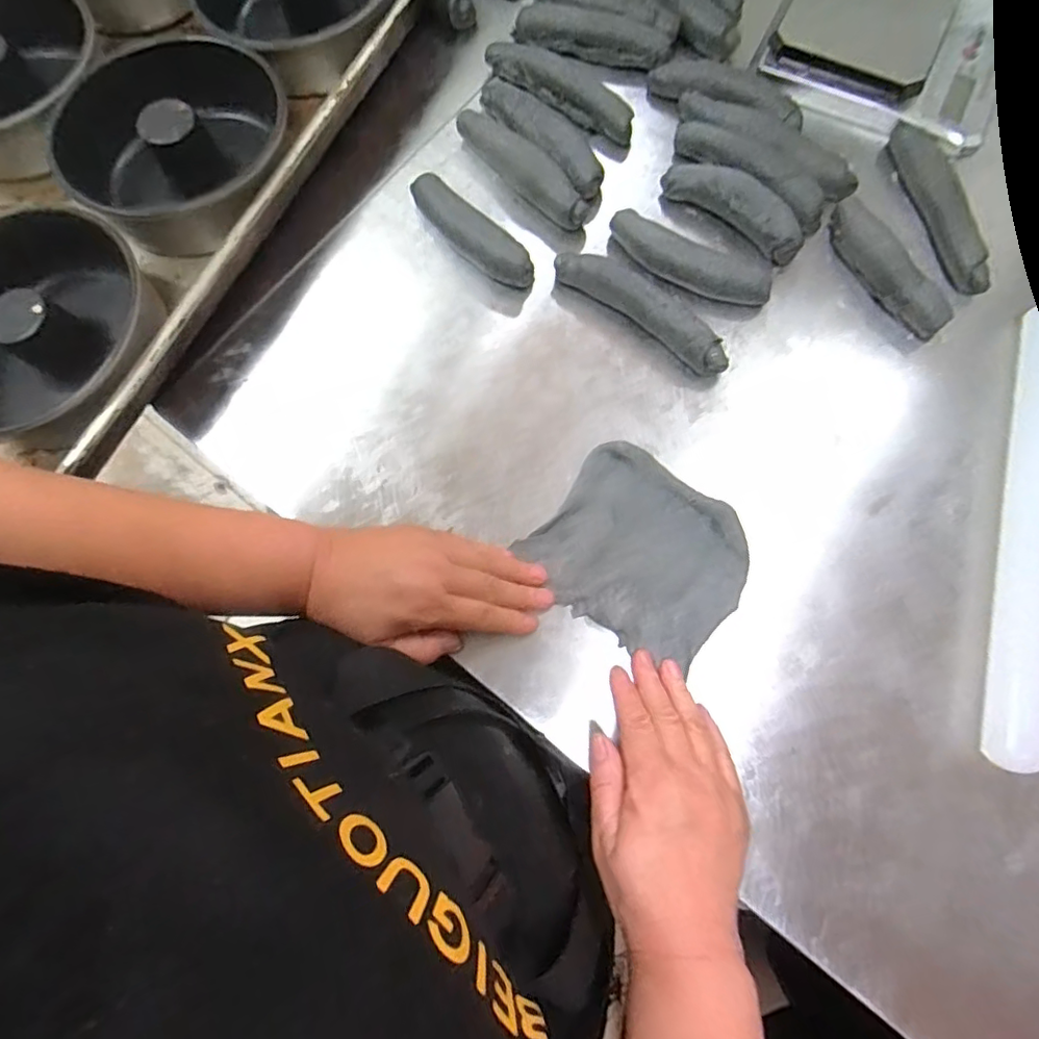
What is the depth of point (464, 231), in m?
0.45
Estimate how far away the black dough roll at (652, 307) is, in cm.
44.3
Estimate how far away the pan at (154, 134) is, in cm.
46.0
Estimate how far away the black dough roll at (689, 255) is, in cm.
45.0
